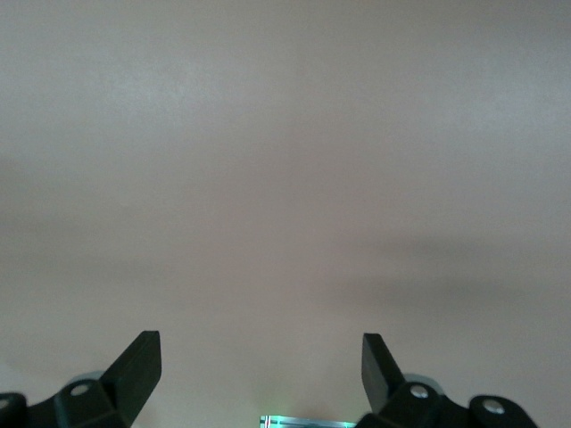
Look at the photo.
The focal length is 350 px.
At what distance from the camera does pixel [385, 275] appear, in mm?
595 mm
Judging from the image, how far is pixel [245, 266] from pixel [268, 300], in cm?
7.3 cm
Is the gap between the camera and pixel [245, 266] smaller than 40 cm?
No
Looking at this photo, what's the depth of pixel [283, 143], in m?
0.559 m
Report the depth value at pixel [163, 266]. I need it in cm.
60.8 cm
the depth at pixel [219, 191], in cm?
57.8 cm
